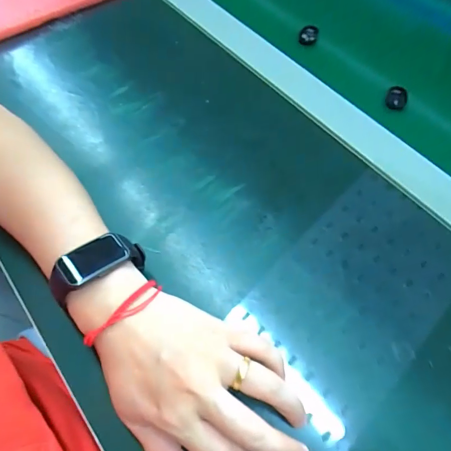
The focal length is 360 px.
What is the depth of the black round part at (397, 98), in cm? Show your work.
Endpoints: (397, 85), (397, 111)
True span ≈ 2.6 cm
Span in the image = 111 - 85 = 26 px
Depth = focal length × true span / span in the image = 360 × 2.6 / 26 = 36.0 cm
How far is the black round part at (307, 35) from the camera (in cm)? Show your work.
Endpoints: (308, 25), (308, 46)
True span ≈ 2.4 cm
Span in the image = 46 - 25 = 21 px
Depth = focal length × true span / span in the image = 360 × 2.4 / 21 = 41.1 cm
